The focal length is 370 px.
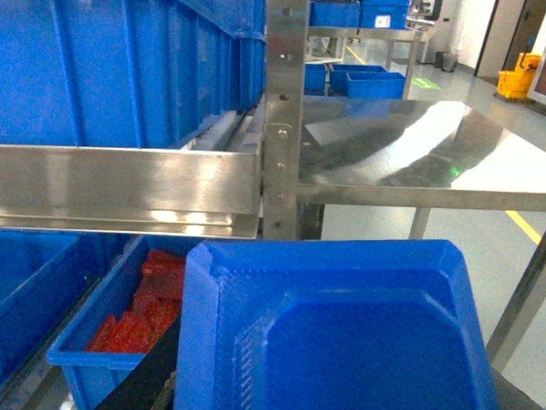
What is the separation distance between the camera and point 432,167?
70.8cm

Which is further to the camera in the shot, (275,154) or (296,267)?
(275,154)

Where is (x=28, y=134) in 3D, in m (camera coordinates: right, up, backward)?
(-0.257, 0.074, -0.390)

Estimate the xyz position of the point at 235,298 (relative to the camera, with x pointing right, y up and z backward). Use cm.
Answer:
(-0.7, -1.8, -6.9)

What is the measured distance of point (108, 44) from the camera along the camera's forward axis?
1.154 feet

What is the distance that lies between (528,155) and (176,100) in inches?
29.27

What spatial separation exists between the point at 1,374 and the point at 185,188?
689 mm

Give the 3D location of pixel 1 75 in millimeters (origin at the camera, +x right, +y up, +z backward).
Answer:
(-266, 127, -365)

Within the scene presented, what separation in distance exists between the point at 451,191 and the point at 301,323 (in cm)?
64.1

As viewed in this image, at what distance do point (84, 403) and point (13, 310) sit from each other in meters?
0.265

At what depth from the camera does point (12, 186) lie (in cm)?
39.7

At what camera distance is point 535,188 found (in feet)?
2.098

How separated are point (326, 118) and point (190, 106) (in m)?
0.559

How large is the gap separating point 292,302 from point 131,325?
82.3 centimetres

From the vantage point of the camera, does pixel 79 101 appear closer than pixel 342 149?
Yes

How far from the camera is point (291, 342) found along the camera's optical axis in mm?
63

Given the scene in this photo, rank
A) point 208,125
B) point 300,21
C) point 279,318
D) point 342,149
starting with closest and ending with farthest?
point 279,318
point 300,21
point 208,125
point 342,149

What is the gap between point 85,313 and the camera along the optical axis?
0.731 meters

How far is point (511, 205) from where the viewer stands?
0.632 meters

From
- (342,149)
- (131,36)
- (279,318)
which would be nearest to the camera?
(279,318)

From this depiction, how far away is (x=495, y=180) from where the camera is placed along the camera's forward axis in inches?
26.11

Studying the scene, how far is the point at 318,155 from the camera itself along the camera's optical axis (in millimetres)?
740

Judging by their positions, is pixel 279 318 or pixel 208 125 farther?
pixel 208 125
